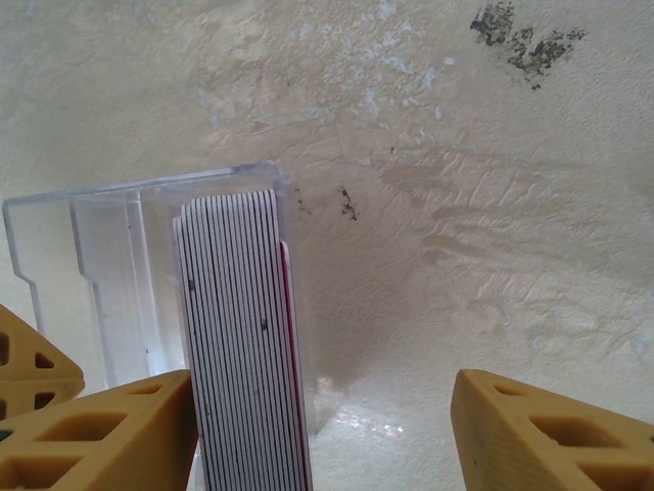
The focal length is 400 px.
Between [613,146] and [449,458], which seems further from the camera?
[449,458]

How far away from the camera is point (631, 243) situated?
12.3 cm

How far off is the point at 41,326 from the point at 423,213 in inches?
7.10

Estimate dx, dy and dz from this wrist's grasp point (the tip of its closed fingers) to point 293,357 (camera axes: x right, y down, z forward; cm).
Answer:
(-0.6, -1.4, -2.3)

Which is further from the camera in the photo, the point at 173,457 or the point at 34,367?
the point at 34,367

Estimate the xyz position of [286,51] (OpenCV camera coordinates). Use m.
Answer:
(-0.013, -0.067, 0.141)

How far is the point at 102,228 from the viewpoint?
17.0 centimetres

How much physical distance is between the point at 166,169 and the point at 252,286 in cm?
10.9

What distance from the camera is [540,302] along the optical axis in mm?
131

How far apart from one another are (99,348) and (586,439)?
184 millimetres

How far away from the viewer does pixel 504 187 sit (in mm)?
129

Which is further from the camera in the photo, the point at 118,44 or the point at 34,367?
the point at 118,44

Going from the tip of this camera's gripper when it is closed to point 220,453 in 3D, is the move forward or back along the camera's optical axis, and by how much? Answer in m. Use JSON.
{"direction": "back", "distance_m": 0.020}

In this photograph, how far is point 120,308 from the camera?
0.569ft

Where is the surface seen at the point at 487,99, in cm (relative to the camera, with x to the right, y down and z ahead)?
(5.2, -4.6, 12.7)

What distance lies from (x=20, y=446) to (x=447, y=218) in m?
0.121

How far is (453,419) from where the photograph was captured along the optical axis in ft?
0.310

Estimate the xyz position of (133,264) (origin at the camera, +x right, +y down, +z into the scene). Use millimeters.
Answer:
(-81, 9, 169)

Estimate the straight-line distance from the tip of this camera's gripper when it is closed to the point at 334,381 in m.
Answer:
0.062

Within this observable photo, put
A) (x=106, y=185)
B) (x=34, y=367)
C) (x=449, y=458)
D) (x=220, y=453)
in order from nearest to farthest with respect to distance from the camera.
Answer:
(x=220, y=453), (x=34, y=367), (x=449, y=458), (x=106, y=185)

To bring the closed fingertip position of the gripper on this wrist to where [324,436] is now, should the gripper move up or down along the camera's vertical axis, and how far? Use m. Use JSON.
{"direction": "down", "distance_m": 0.042}

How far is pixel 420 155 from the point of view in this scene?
0.135m

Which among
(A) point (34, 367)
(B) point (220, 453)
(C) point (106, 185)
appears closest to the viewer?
(B) point (220, 453)

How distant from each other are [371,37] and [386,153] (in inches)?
1.53

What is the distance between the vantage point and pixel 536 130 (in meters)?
0.125

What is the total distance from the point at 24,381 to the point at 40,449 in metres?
0.069

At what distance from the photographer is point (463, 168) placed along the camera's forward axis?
13.2 cm
